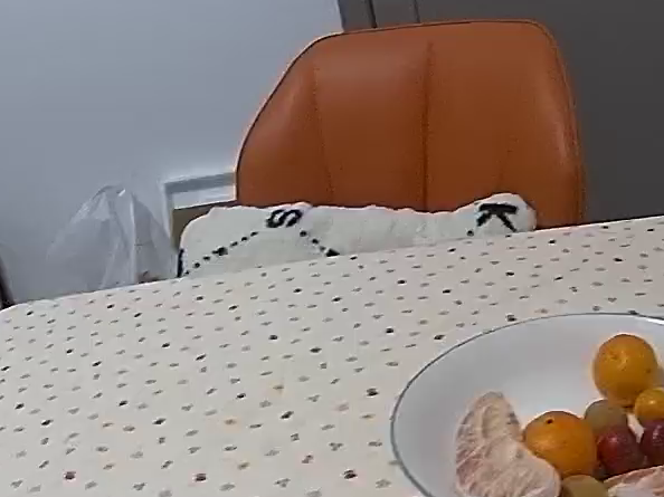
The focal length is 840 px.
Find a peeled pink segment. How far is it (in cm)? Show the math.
Pixel: (499, 472)
Opposite edges: (459, 489), (525, 445)
Apparent size = √((525 - 459)² + (489 - 445)²) = 79 px
Actual size ≈ 3.8 cm
Depth = focal length × actual size / apparent size = 840 × 3.8 / 79 = 40.4 cm
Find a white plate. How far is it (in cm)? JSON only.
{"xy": [536, 362], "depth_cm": 47.1}
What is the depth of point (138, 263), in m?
1.859
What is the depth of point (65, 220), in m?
2.093
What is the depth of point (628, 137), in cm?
180.3
